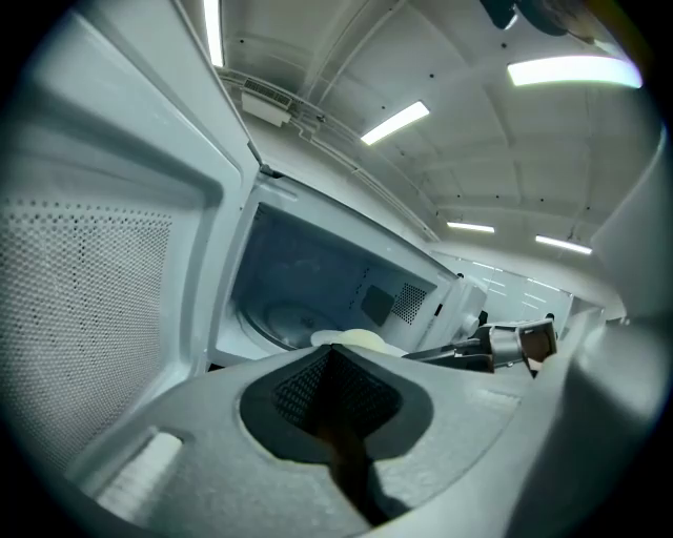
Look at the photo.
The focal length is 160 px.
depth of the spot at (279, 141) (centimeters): 257.0
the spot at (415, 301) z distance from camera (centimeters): 27.2
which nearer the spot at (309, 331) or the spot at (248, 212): spot at (248, 212)
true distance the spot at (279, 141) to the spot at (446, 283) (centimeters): 368.8
